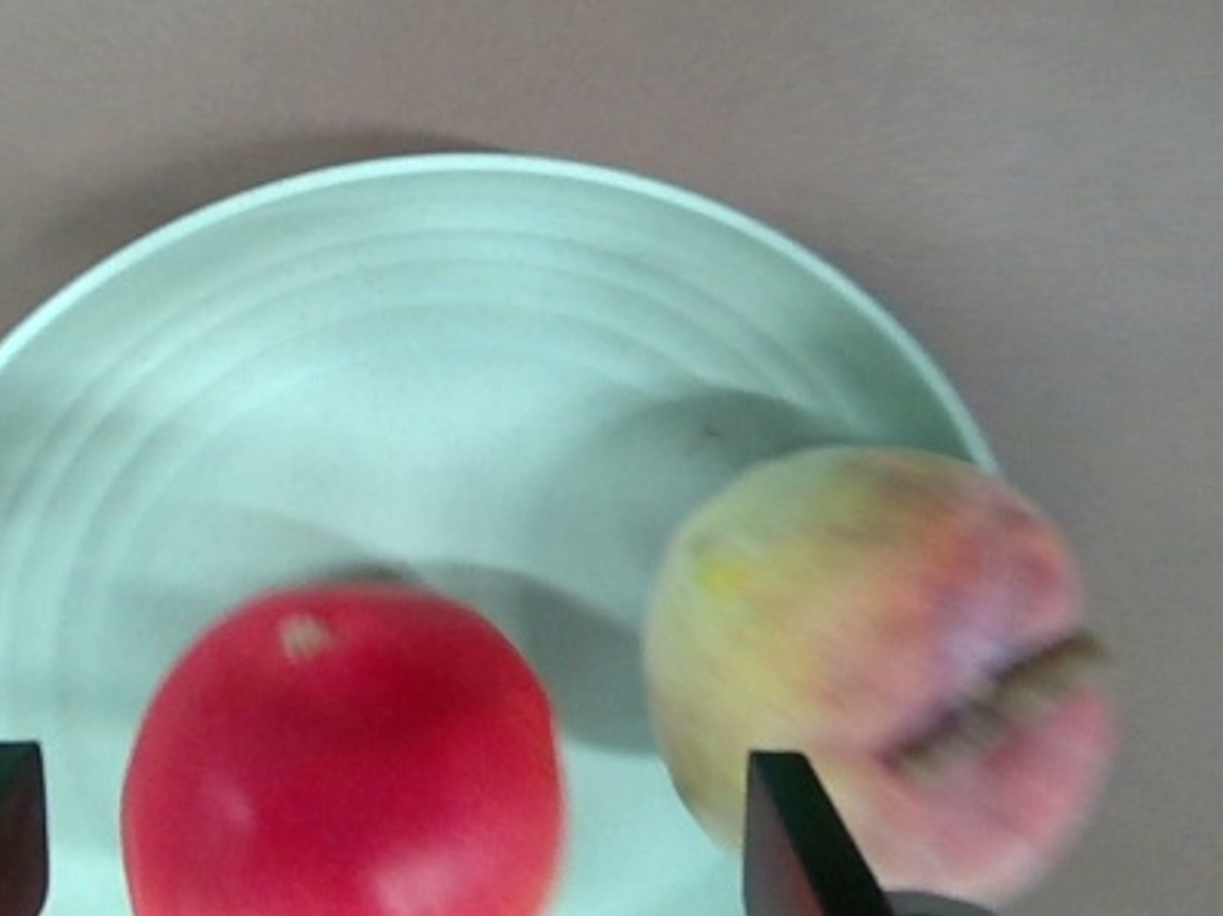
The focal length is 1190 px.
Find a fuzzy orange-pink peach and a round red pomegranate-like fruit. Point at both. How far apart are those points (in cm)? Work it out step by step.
Fuzzy orange-pink peach: pixel (883, 662), depth ≈ 18.4 cm
Round red pomegranate-like fruit: pixel (345, 819), depth ≈ 16.5 cm
Offset across the image ≈ 8.3 cm
Depth offset = 18.4 − 16.5 = 1.9 cm
Straight-line distance = √(offset across the image² + depth offset²) = √(8.3² + 1.9²) = 8.5 cm
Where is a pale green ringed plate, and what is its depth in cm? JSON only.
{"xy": [262, 339], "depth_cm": 22.0}
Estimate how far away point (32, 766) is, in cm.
14.6
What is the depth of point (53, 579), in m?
0.228
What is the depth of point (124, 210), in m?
0.221
